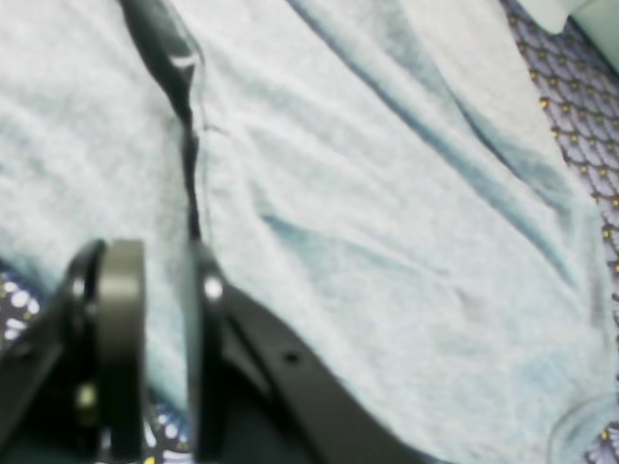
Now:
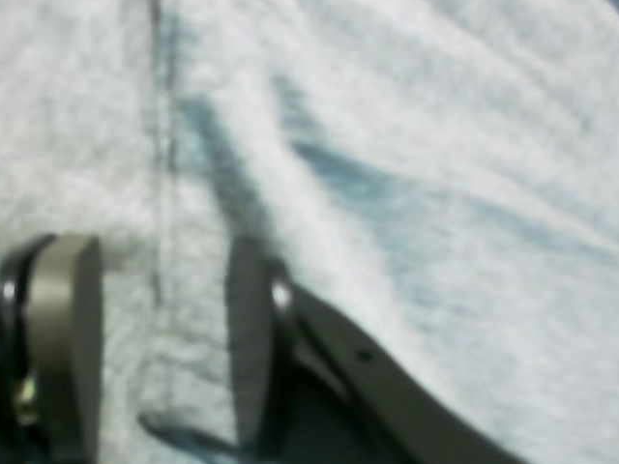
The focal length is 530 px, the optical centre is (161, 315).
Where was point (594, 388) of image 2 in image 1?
[416, 340]
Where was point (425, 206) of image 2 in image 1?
[324, 246]
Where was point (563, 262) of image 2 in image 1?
[394, 274]
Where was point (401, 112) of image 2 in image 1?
[307, 196]
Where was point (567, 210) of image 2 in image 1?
[397, 248]
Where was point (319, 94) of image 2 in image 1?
[269, 190]
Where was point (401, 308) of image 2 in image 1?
[317, 298]
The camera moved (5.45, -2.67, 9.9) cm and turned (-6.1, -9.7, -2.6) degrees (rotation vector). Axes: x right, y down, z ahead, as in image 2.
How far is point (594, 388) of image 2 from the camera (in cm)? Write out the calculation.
Same point in image 1: (416, 340)
Lens distortion: small
With the camera's turn undone = (416, 340) rotated by (6.1, 9.7, 2.6) degrees = (537, 298)
Disparity in y = 298 - 388 = -90 px
Pixels from centre = 298 - 315 = -17 px
Depth = (focal length * move down - pixels from centre * move ahead) / disparity = (530 * (-2.67) - (-17) * 9.9) / (-90) = (-1415.1 - (-168.3)) / (-90) = -1246.8 / (-90) = 13.9 cm
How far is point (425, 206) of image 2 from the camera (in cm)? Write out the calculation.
Same point in image 1: (324, 246)
Lens distortion: small
With the camera's turn undone = (324, 246) rotated by (6.1, 9.7, 2.6) degrees = (438, 191)
Disparity in y = 191 - 206 = -15 px
Pixels from centre = 191 - 315 = -124 px
Depth = (focal length * move down - pixels from centre * move ahead) / disparity = (530 * (-2.67) - (-124) * 9.9) / (-15) = (-1415.1 - (-1227.6)) / (-15) = -187.5 / (-15) = 12.5 cm
